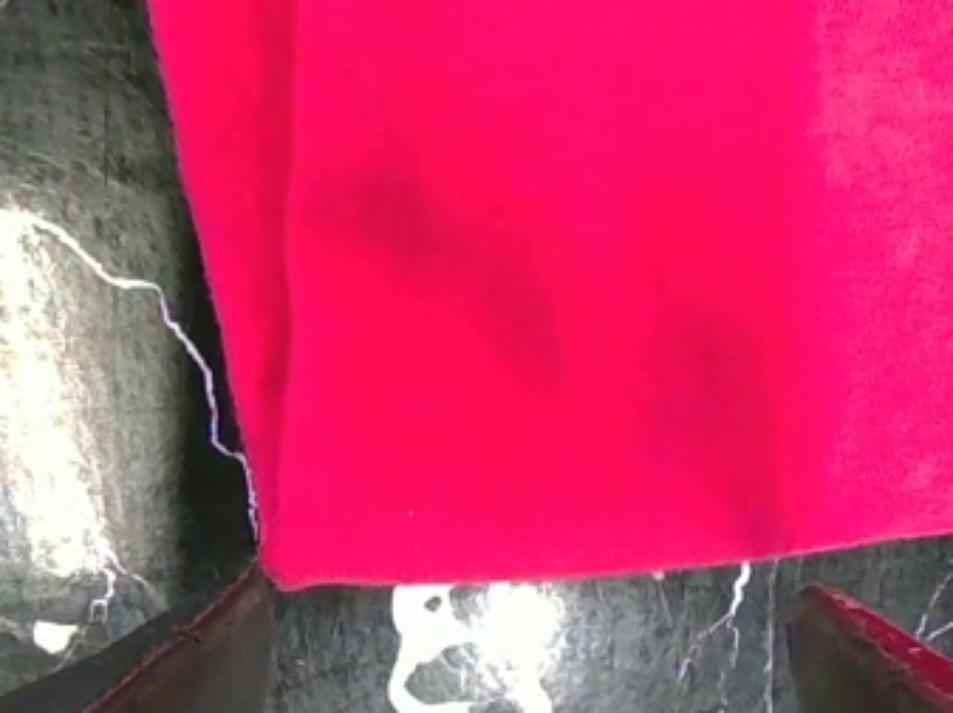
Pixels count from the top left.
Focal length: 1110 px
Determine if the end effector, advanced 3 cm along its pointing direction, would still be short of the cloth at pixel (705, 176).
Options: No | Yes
Yes

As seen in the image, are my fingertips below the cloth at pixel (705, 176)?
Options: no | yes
yes

